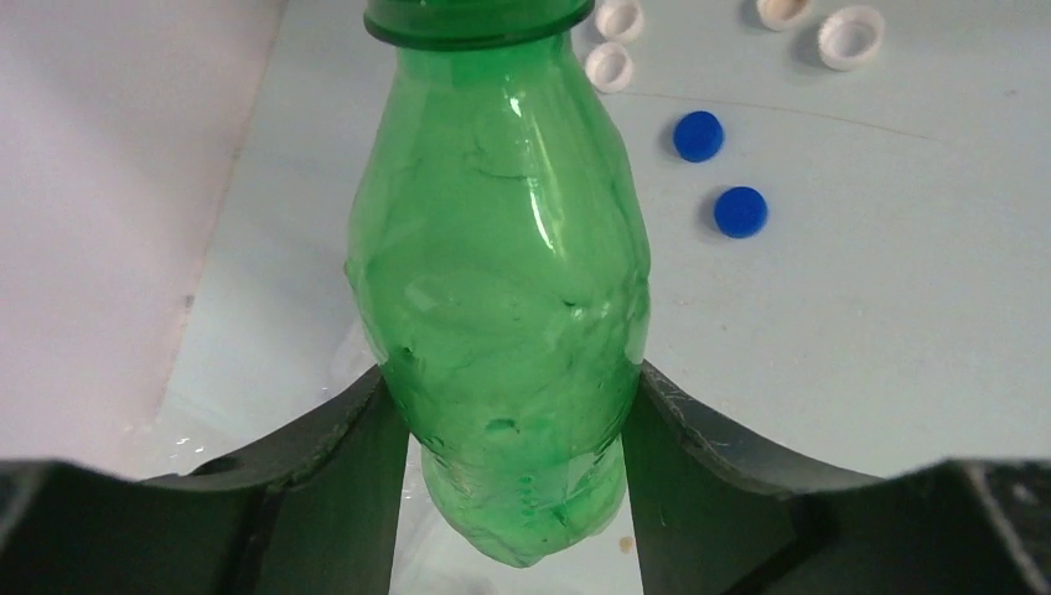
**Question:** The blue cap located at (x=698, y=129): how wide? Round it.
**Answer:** ~0.03 m

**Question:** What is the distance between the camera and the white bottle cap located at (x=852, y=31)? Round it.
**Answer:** ~0.30 m

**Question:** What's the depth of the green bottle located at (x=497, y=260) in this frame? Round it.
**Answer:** ~0.08 m

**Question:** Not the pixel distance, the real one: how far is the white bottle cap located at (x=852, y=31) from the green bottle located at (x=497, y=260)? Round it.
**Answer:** ~0.33 m

